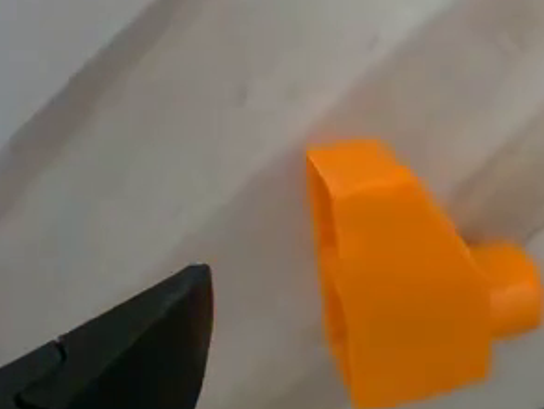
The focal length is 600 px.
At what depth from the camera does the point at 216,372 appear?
17.7cm

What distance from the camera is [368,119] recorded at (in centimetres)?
15.4

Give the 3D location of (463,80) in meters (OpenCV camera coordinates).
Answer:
(0.051, -0.033, 0.154)

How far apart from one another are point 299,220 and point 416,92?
0.150ft

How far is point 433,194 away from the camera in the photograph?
166mm

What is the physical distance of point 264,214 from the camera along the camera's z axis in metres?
0.160

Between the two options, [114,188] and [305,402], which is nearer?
[114,188]

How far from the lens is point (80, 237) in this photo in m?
0.154

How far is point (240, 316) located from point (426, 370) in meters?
0.053

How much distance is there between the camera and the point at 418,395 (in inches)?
5.99

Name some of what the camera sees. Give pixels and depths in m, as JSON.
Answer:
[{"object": "orange brick", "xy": [401, 298], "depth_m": 0.140}]

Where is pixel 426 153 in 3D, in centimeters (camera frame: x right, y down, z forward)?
(4.2, -1.4, 16.0)

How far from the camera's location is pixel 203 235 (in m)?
0.159

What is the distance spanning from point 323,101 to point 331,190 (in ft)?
0.099

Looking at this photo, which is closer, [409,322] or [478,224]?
[409,322]

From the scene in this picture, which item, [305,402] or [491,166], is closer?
[491,166]

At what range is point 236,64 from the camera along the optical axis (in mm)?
143

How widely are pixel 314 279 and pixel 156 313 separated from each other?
0.089 metres
